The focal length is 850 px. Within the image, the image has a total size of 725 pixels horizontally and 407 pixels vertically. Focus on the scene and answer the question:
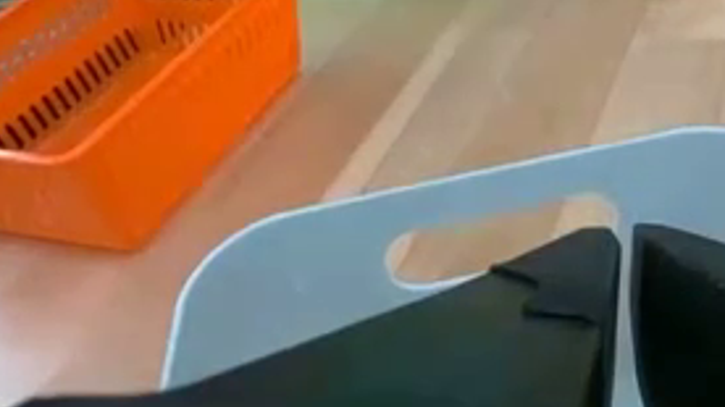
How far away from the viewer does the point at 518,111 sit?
375 millimetres

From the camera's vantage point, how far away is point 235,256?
0.698 ft

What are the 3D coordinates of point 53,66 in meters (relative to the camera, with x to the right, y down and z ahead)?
(-0.145, -0.068, 0.446)

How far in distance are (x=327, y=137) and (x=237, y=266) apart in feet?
0.606

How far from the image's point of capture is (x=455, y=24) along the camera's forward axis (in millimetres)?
452

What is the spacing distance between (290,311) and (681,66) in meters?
0.236

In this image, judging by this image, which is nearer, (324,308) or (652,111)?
(324,308)

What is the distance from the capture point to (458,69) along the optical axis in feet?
1.357

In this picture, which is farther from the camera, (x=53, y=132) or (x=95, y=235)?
(x=53, y=132)

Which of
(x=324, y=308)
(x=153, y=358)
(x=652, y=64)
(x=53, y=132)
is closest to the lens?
(x=324, y=308)

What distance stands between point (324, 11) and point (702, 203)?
1.072 ft

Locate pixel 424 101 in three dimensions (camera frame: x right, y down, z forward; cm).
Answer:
(3.0, -4.8, 39.8)

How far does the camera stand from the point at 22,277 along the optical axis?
36.4 cm

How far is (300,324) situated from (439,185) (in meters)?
0.053

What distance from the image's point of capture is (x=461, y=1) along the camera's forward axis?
1.553 ft

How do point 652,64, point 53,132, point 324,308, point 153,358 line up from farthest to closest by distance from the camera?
point 53,132
point 652,64
point 153,358
point 324,308

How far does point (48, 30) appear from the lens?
0.442 m

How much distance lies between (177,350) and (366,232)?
0.053 m

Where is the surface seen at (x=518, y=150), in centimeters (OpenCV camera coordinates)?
(6.6, -2.2, 35.2)

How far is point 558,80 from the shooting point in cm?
38.7

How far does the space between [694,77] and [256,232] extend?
238 mm

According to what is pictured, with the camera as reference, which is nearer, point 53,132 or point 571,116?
point 571,116

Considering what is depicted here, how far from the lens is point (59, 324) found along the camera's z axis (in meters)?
0.336
